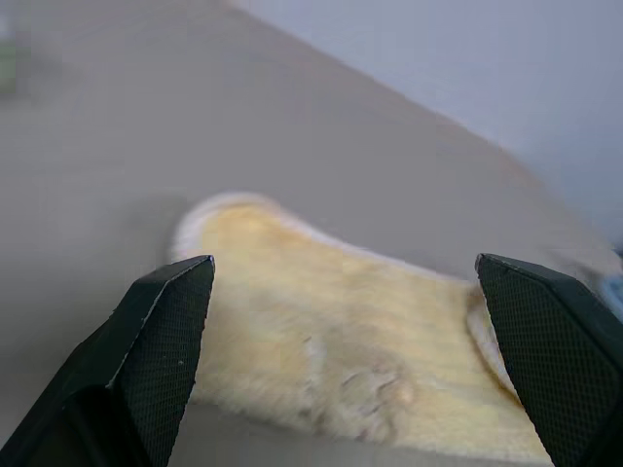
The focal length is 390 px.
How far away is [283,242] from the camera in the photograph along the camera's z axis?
0.22 m

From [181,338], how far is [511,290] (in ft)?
0.24

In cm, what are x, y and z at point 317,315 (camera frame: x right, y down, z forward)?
(0.3, 3.9, 18.6)

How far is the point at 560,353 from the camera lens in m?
0.07

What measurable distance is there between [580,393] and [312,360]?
0.366 feet

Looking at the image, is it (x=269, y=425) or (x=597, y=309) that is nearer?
(x=597, y=309)

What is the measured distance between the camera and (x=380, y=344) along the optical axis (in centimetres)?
19.1

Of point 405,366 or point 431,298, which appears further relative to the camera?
point 431,298

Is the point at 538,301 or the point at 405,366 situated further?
the point at 405,366

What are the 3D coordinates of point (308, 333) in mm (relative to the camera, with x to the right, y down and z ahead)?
(-2, 44, 173)

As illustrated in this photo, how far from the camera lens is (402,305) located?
23.0 centimetres

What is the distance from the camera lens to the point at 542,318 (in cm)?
7.5

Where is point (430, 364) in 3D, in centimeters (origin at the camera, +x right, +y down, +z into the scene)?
(6.2, 6.8, 20.1)

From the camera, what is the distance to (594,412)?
2.42 inches

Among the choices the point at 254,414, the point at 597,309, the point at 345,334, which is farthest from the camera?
the point at 345,334

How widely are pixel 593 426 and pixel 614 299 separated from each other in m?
0.47

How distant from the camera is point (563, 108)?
86.9cm

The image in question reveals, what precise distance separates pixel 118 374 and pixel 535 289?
7.8 cm

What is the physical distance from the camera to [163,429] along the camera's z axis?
69mm

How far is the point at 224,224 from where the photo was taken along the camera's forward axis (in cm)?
20.5

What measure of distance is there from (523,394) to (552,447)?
0.45 inches

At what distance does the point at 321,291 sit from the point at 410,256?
0.11 m

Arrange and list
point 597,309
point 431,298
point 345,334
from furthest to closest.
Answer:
point 431,298
point 345,334
point 597,309
